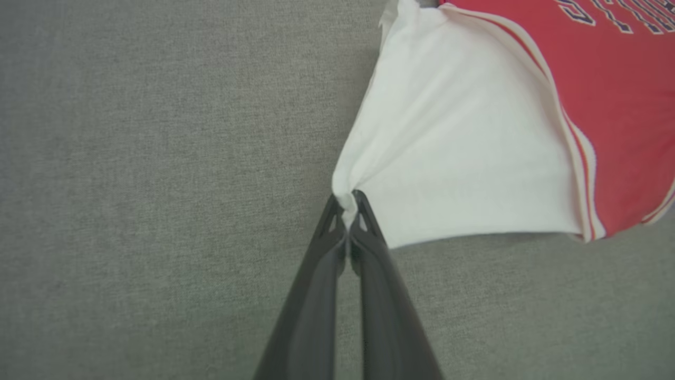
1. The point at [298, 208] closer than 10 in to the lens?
yes
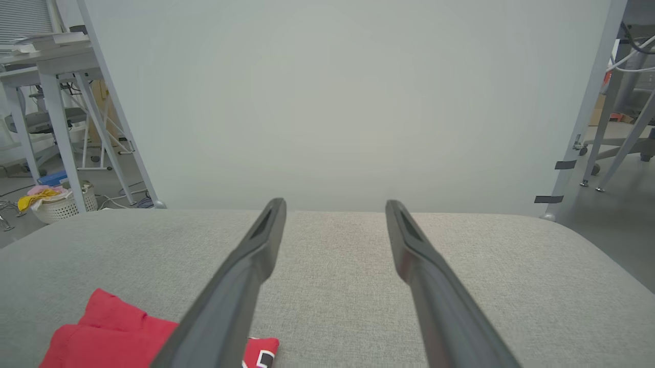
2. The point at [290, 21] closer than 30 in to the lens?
yes
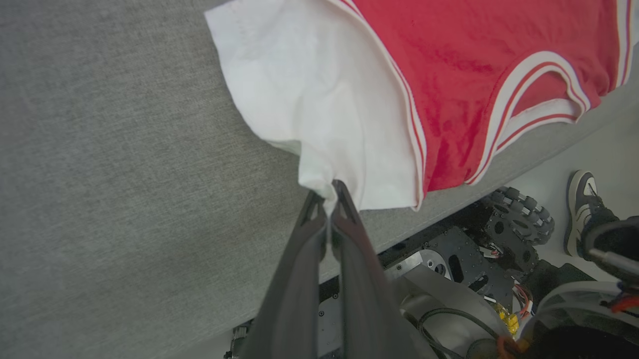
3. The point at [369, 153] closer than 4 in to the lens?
no
